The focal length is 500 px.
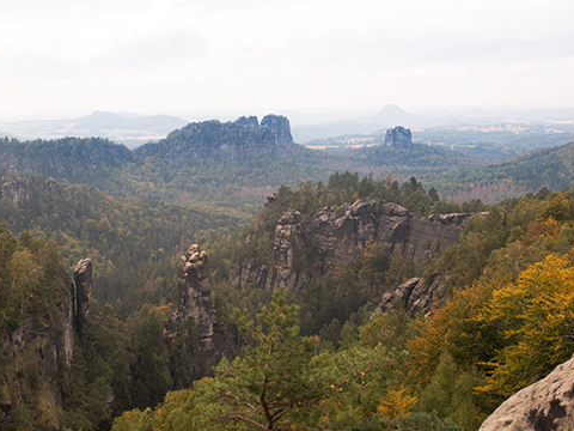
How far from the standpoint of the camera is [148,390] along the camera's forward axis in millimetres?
70293

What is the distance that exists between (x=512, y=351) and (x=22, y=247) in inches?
2208

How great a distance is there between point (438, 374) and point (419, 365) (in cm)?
559

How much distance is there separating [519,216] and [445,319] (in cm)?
4598

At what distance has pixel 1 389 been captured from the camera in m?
46.8

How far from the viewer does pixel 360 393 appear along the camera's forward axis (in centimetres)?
1220

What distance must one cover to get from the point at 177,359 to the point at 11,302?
3250 cm

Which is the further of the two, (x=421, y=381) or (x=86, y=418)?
(x=86, y=418)

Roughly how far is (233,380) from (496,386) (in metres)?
13.7

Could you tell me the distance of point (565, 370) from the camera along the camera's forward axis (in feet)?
32.8

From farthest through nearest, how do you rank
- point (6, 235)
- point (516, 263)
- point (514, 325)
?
point (6, 235) → point (516, 263) → point (514, 325)

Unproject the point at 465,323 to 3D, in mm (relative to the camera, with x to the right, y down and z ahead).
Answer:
(9944, 6029, 29324)

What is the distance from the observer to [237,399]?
1252 cm

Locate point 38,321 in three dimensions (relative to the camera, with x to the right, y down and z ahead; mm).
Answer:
(-28167, 11891, 55703)

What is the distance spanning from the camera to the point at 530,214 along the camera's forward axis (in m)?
73.1

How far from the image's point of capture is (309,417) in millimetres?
12296

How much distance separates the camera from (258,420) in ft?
40.3

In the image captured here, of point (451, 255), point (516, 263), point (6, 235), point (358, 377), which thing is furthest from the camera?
point (451, 255)

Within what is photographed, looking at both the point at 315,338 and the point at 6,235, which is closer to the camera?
the point at 315,338

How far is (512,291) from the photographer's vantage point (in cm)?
2393

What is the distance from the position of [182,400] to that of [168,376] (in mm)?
34845

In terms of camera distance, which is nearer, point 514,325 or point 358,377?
point 358,377

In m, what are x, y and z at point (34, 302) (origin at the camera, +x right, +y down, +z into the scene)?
(-28.08, 9.53, 54.35)
